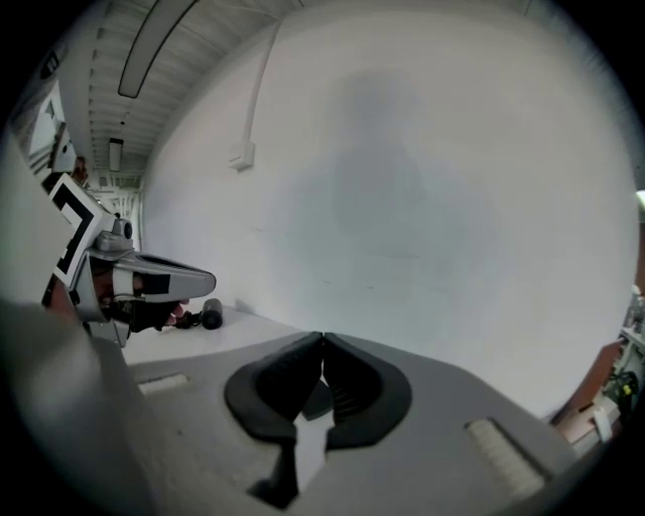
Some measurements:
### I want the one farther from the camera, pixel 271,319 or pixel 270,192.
Pixel 271,319 is farther.

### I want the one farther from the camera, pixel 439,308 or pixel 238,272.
Pixel 238,272 is farther.

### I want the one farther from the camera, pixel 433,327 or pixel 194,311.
Pixel 194,311 is farther.

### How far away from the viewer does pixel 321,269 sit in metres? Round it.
Around 0.40 metres.

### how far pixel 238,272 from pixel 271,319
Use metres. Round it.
About 0.22 metres, straight-line.

